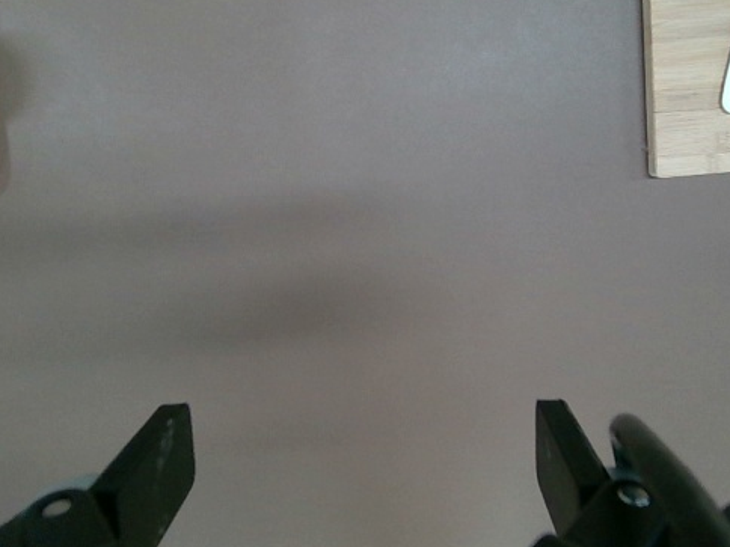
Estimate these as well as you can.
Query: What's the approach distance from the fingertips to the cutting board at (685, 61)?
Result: around 331 mm
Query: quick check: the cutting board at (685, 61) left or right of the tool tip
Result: right
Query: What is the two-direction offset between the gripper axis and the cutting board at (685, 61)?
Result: 248 mm right, 136 mm up
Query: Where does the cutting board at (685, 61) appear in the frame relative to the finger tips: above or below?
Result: above
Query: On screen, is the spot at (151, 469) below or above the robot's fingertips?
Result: below
